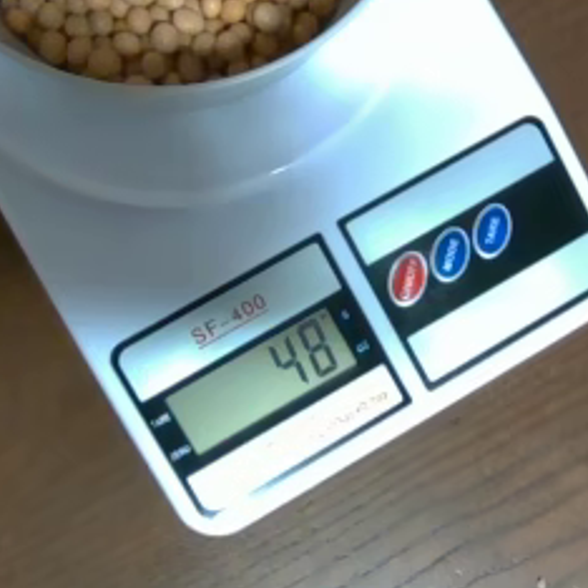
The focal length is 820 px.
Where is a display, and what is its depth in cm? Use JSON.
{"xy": [300, 358], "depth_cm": 23.0}
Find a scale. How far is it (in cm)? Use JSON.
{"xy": [340, 260], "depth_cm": 23.2}
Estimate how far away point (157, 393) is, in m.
0.224
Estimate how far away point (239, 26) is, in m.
0.201
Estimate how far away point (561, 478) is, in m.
0.253
